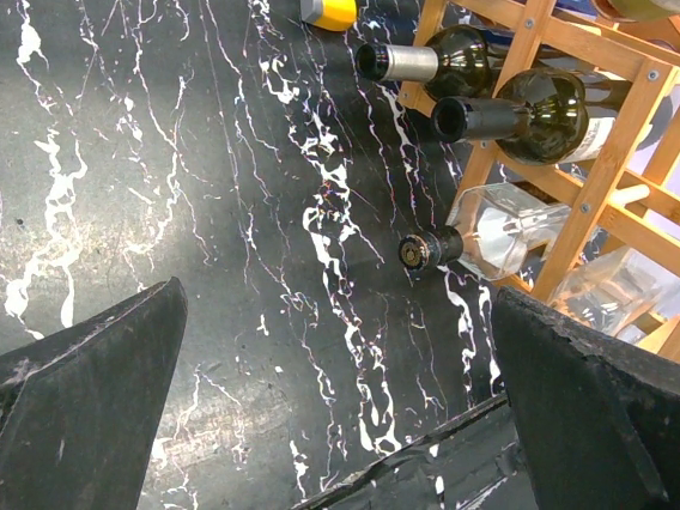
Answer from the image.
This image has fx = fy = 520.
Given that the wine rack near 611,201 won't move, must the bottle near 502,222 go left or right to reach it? Right
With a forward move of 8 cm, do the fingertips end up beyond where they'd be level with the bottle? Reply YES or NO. NO
